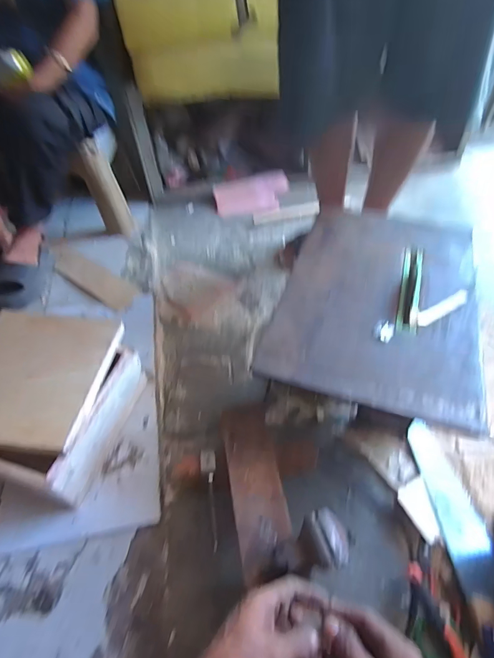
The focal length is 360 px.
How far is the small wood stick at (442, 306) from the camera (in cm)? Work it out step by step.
Edges: (417, 322), (467, 295)
Actual size ≈ 9.8 cm
Size in pixels = sqrt((467 - 417)^2 + (322 - 295)^2) = 57 px
Distance = focal length * actual size / size in pixels = 360 * 9.8 / 57 = 61.9 cm
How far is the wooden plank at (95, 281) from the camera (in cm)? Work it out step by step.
Edges: (52, 250), (134, 300)
Actual size ≈ 27.8 cm
Size in pixels = sqrt((134 - 52)^2 + (300 - 250)^2) = 96 px
Distance = focal length * actual size / size in pixels = 360 * 27.8 / 96 = 104.2 cm
